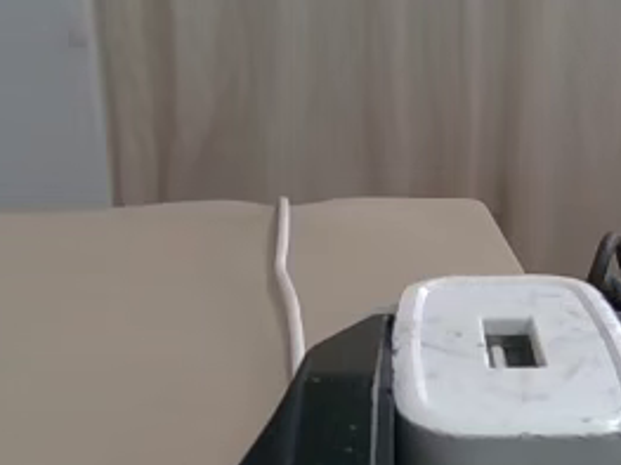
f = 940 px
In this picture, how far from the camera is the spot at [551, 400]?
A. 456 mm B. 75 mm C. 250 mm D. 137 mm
B
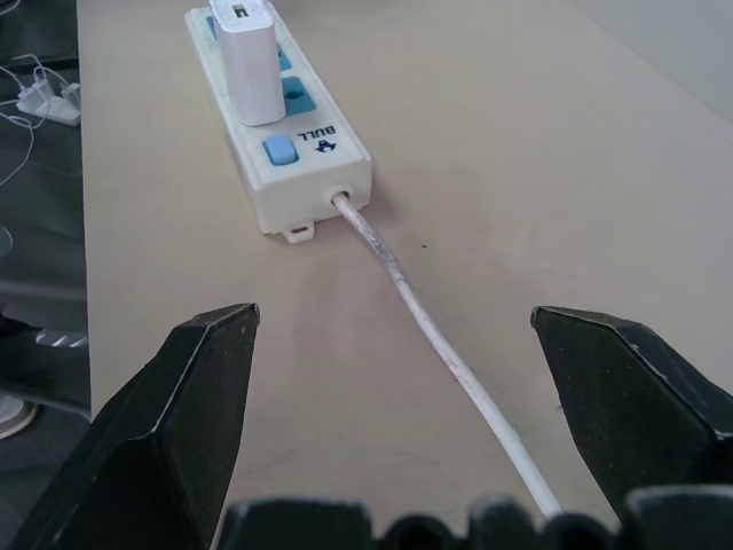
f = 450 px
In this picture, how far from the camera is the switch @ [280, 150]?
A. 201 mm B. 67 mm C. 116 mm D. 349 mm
A
